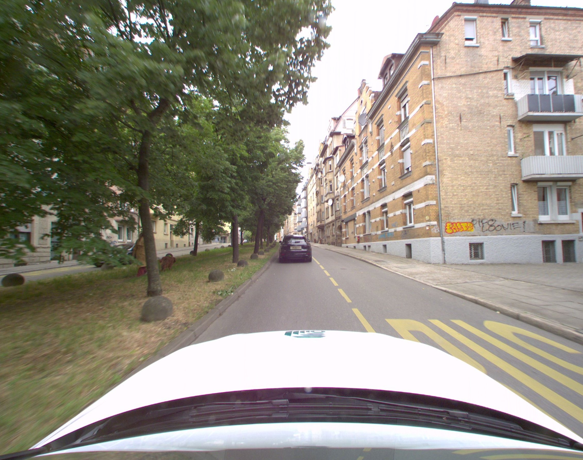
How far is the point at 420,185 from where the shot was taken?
1348cm

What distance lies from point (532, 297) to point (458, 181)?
30.2 ft

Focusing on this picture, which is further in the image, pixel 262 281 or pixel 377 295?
pixel 262 281

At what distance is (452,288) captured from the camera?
6.96m

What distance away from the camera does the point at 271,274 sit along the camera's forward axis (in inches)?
411

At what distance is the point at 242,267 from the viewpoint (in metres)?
11.1

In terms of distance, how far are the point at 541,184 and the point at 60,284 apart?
2142 centimetres

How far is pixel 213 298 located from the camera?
5.87 meters

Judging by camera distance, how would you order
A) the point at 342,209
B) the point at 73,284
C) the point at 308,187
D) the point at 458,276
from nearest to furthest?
the point at 73,284, the point at 458,276, the point at 342,209, the point at 308,187

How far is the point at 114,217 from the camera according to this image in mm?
5209

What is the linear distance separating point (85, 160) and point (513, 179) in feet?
58.0

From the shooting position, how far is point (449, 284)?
24.6 feet

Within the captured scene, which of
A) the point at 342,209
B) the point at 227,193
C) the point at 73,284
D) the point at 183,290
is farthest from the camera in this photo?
the point at 342,209

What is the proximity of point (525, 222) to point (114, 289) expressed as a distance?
18309 mm

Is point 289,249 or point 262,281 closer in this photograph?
point 262,281

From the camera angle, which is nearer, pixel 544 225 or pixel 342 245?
pixel 544 225

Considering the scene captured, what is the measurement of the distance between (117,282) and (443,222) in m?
14.6

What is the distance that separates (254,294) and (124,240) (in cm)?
2720

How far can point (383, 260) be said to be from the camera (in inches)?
551

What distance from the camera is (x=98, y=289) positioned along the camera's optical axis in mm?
7686

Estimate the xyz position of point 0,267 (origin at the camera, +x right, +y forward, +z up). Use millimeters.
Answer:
(-17853, 16102, -2306)

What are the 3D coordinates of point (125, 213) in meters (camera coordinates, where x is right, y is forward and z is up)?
(-5.91, 9.23, 0.57)

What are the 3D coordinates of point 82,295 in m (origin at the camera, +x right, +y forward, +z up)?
(-5.29, 6.54, -1.65)
